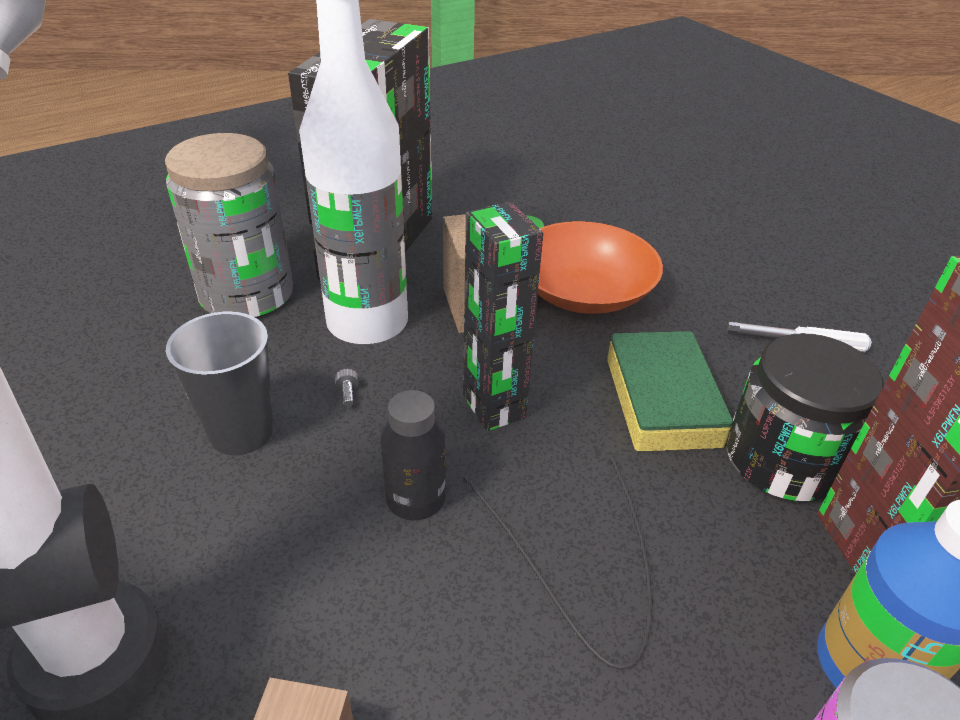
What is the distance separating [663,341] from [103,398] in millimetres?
468

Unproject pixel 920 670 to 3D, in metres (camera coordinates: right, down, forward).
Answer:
(0.193, 0.136, 0.328)

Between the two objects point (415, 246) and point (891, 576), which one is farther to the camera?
point (415, 246)

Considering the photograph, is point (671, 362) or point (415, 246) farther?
point (415, 246)

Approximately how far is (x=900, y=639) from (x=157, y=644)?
40.8cm

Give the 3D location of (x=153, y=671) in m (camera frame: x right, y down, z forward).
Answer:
(-0.187, 0.178, 0.429)

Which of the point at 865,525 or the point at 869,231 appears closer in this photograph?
the point at 865,525

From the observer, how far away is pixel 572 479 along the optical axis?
1.844 feet

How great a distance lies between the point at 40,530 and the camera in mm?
345

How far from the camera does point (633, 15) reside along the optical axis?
3293 mm

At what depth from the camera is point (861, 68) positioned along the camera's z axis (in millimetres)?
3500

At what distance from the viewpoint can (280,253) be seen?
2.227 ft

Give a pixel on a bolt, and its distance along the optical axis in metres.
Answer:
(347,384), 0.615 metres

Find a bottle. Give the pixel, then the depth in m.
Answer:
(413, 457), 0.488 m

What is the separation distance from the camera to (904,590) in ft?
1.254

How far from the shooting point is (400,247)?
63.7 centimetres

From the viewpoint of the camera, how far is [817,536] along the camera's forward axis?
52.9cm

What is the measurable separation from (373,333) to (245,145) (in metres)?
0.193

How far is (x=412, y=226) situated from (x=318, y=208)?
0.663 feet
